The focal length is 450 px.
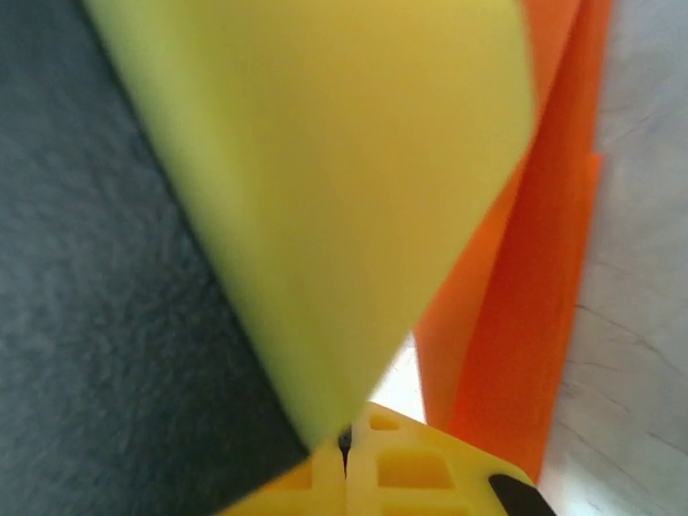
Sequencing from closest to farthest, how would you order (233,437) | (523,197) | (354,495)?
(233,437)
(354,495)
(523,197)

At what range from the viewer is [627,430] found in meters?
0.08

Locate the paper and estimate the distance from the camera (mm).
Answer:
(539,267), 83 mm

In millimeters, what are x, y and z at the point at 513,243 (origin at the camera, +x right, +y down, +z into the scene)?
(32, -3, 85)

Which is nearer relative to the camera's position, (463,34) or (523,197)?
(463,34)

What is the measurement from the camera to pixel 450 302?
9.9 cm

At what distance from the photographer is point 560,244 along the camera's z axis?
7.9 cm

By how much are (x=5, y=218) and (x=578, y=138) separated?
0.08m

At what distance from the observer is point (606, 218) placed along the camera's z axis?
7.4 cm

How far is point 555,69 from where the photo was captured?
73 mm

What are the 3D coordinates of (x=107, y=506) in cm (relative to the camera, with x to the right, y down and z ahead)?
(-1.8, 1.9, 3.4)

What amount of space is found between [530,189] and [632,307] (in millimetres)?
26

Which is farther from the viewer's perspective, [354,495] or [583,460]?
[583,460]

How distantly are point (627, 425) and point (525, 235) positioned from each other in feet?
0.12

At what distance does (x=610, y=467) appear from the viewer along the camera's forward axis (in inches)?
3.25

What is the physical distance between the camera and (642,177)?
0.226 ft

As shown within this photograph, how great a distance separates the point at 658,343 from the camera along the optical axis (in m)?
0.07
